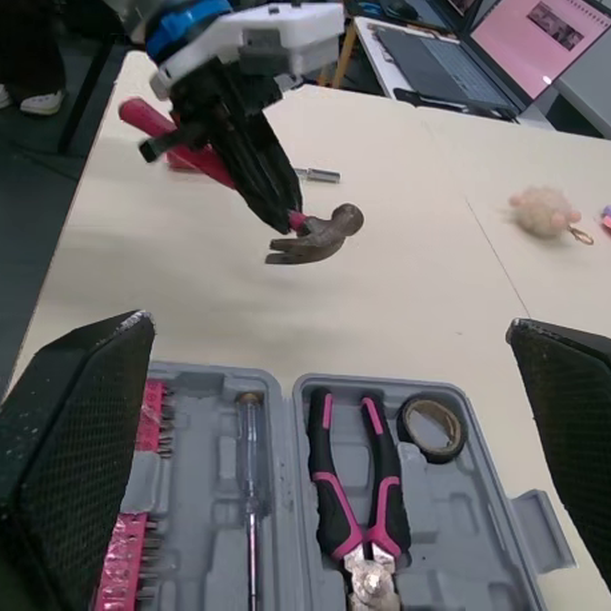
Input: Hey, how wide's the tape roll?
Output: ~44 mm
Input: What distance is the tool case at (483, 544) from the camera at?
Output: ~285 mm
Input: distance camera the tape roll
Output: ~341 mm
